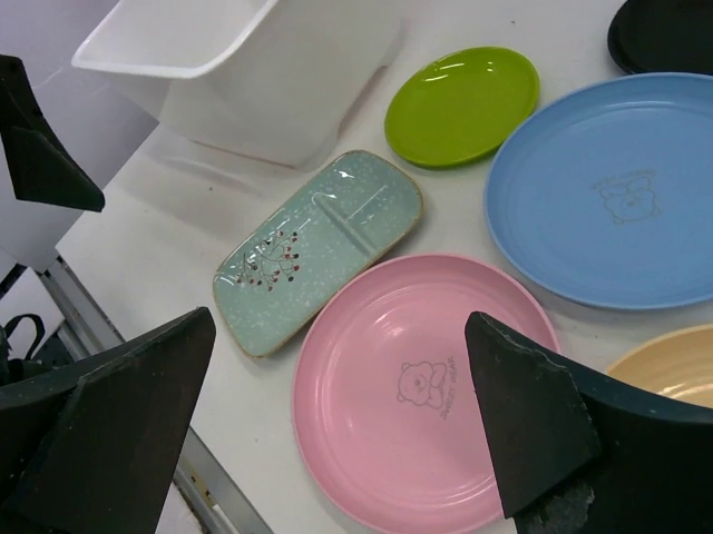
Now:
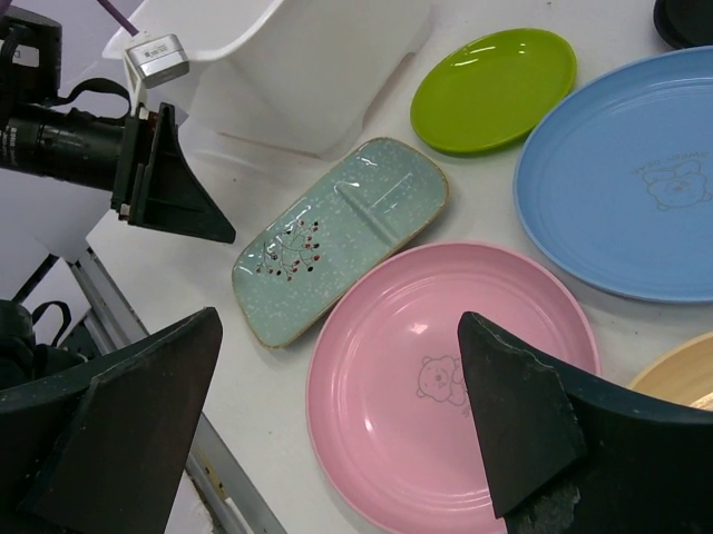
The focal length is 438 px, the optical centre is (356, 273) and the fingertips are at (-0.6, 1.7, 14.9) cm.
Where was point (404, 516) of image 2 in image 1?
[390, 516]
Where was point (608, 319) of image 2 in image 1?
[571, 325]
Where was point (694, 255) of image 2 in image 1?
[645, 265]
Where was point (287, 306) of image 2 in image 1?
[269, 316]
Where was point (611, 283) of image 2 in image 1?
[572, 291]
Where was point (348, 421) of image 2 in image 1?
[332, 427]
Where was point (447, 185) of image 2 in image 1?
[421, 197]
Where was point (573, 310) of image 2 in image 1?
[539, 317]
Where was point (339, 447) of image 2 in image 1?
[325, 453]
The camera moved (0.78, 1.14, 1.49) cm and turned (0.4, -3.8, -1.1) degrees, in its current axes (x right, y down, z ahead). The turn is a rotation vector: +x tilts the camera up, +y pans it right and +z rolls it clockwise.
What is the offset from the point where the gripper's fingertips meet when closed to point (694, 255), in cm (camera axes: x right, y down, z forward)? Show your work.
Same point in image 1: (645, 265)
Lens distortion: small
Without the rotation = (645, 265) rotated by (-0.4, 3.8, 1.1) degrees = (689, 274)
Parallax in y = 274 - 255 = 19 px
Pixels from centre = 274 - 273 = 1 px
Depth = (focal length * move down - pixels from centre * move ahead) / parallax = (438 * 1.14 - 1 * 1.49) / 19 = (499.32 - 1.49) / 19 = 497.83 / 19 = 26.2 cm
Right of the camera: about 20.5 cm
Down from the camera: about -1.1 cm
Offset = (right, down, depth) - fingertips = (20.5, -1.1, 26.2) - (-0.6, 1.7, 14.9) = (21.1, -2.8, 11.3) cm
Is that point where the fingertips would close? no
